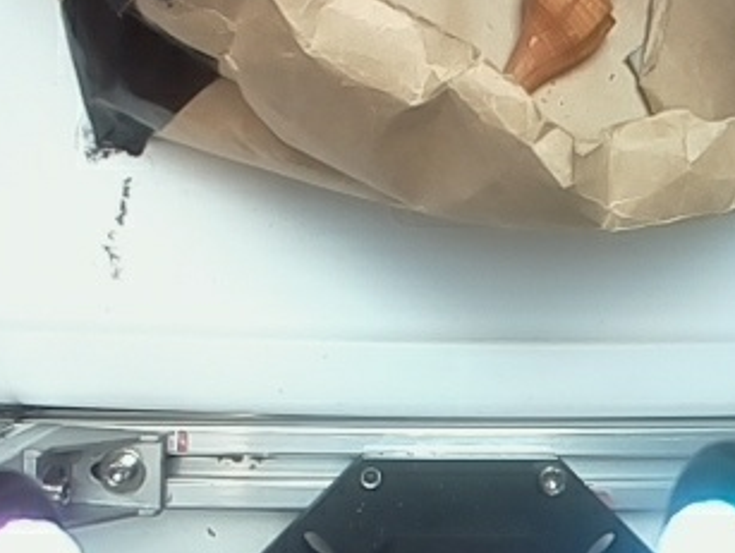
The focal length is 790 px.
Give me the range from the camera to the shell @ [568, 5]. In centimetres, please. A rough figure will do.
approximately 26 centimetres
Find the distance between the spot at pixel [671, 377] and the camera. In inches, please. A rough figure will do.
approximately 11 inches
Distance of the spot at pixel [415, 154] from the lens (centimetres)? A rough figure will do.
approximately 18 centimetres
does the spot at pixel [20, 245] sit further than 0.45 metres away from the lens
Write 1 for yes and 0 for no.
0
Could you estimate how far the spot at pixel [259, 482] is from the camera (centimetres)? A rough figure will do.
approximately 28 centimetres
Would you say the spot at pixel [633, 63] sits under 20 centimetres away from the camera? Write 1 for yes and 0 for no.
0
